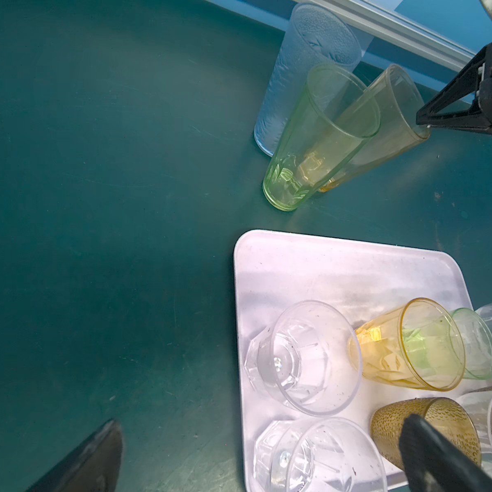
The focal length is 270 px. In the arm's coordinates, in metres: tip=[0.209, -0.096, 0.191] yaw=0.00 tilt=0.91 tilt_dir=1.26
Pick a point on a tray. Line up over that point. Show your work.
Tray: pixel (363, 277)
Where the gripper would land: (186, 407)
Error right in the image ~ 0.220 m
Error up in the image ~ 0.142 m
Image right, in the arm's axes = (cos(yaw), sin(yaw)) = (cos(0.00), sin(0.00)) = (1.000, 0.000)
Image up, in the arm's axes = (-sin(yaw), cos(yaw)) = (0.000, 1.000)
Move = error right * image right + error up * image up = 0.220 * (1.000, 0.000) + 0.142 * (0.000, 1.000) = (0.220, 0.142) m
Target = tip + move = (0.209, -0.096) + (0.220, 0.142) = (0.429, 0.046) m
Length of the move = sqrt(0.220**2 + 0.142**2) = 0.262 m
Lined up before the move (within 0.02 m)? 0.262 >= 0.02, so no
